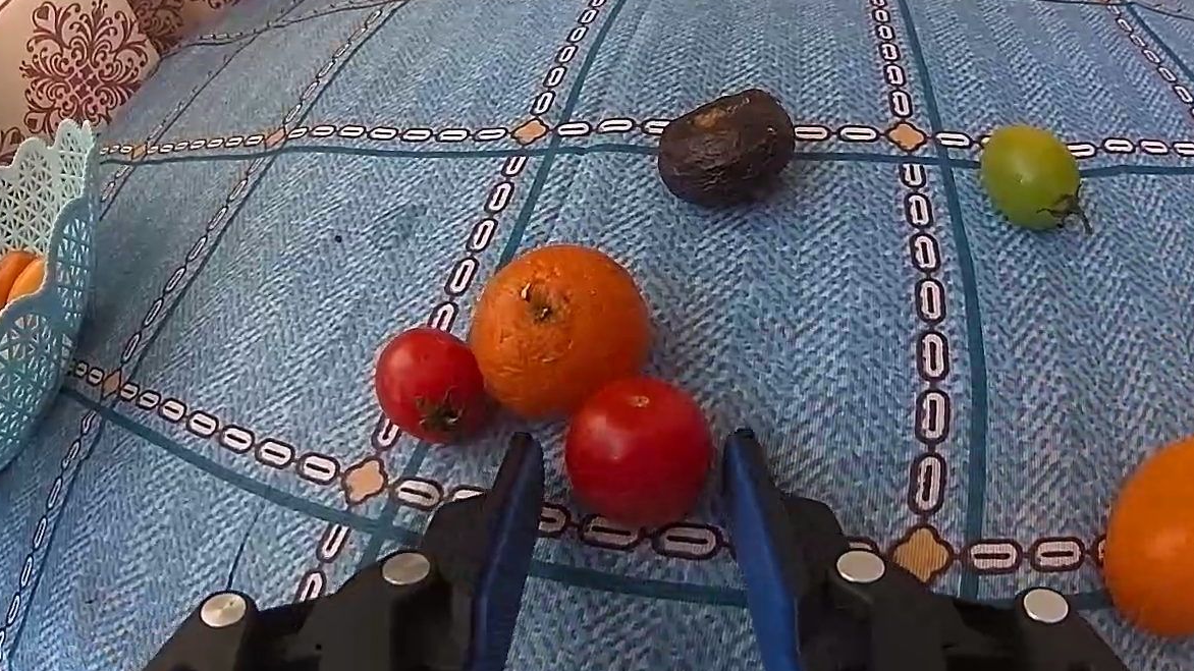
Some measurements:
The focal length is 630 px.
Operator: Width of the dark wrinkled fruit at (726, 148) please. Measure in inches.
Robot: roughly 1.5 in
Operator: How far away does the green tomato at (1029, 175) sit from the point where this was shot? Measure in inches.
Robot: roughly 5.5 in
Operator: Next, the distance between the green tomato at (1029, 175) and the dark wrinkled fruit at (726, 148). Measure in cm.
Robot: roughly 8.2 cm
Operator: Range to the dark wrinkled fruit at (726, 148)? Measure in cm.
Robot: roughly 15.8 cm
